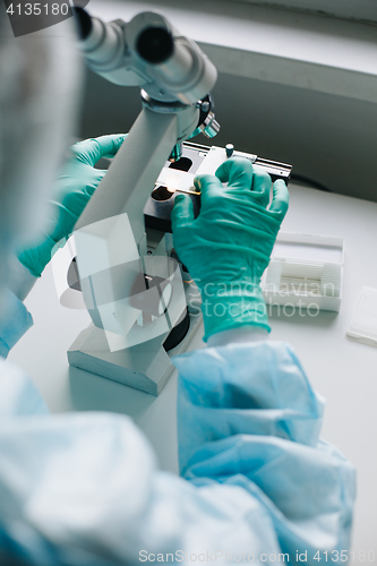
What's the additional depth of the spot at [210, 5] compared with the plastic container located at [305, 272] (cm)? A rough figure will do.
22

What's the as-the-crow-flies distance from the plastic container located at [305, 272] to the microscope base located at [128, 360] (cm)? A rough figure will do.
24

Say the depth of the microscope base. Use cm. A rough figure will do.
67

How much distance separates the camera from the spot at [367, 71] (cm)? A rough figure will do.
84

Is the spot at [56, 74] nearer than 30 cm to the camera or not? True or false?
false

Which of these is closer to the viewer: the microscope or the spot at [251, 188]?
microscope

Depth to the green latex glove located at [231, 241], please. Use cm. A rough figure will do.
64

